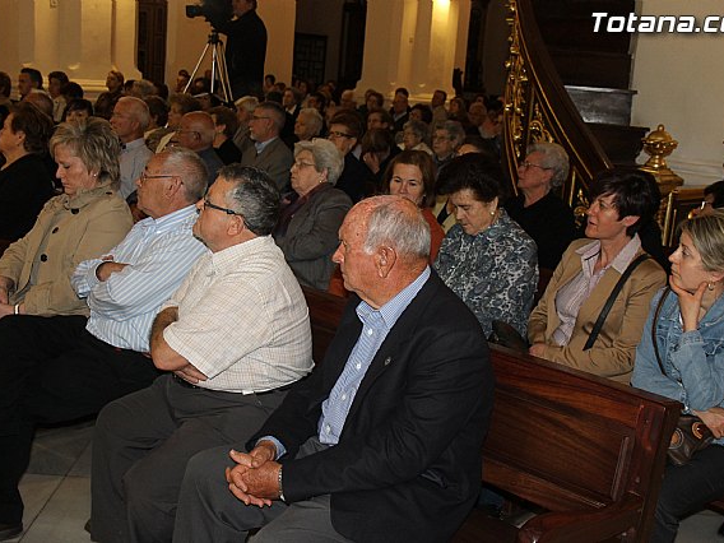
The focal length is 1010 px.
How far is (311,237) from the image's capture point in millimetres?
5106

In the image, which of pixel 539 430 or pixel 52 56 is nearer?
pixel 539 430

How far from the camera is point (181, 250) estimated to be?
380 centimetres

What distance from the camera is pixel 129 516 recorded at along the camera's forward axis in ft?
10.5

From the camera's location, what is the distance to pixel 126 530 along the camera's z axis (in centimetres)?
351

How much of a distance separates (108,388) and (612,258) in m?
1.98

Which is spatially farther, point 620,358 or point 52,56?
point 52,56

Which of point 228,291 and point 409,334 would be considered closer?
point 409,334

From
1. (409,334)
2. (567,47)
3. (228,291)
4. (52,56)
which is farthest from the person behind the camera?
(52,56)

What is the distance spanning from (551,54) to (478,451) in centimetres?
505

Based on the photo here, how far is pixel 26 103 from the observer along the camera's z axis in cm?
566

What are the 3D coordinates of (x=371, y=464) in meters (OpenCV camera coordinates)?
(0.02, 0.50, 2.58)

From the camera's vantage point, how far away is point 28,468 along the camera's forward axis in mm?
4282

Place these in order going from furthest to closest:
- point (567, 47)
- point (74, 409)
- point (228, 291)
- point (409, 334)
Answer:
point (567, 47) > point (74, 409) > point (228, 291) > point (409, 334)

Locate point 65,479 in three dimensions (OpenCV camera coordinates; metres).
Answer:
(-1.23, 0.87, 4.19)

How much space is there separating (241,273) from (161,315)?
1.30 feet

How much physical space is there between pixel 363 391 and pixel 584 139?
3281 millimetres

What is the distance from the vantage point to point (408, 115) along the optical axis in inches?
513

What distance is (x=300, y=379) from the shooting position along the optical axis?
339 cm

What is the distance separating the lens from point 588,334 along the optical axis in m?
3.76

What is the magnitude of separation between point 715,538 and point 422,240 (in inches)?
85.1

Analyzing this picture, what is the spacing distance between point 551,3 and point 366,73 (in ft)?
32.1

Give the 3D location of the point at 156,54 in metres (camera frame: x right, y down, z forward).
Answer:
(-4.00, -4.23, 19.62)
